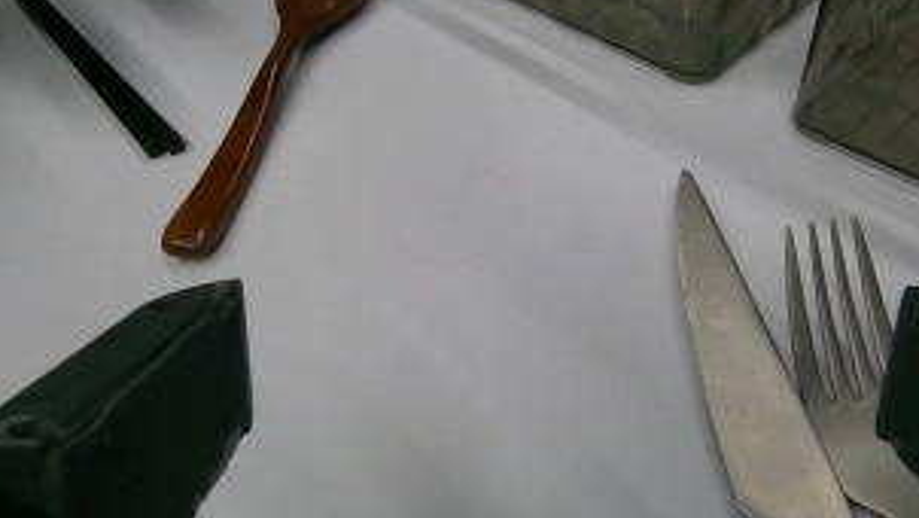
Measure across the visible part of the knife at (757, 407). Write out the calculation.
Physical size ≈ 2.0 cm
Edge pixels: (714, 428), (794, 391)
Size in the image = √((794 - 714)² + (428 - 391)²) = 88 px
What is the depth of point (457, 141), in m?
0.217
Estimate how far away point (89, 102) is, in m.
0.261
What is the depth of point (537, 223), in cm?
19.1
